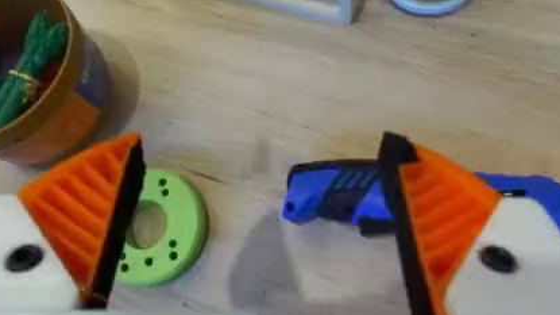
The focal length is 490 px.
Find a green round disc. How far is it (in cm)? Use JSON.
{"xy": [153, 264], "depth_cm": 36.5}
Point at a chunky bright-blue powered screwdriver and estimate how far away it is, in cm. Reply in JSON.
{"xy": [332, 187], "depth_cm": 34.3}
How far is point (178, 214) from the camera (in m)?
0.374
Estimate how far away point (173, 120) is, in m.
0.426
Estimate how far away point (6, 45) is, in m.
0.427
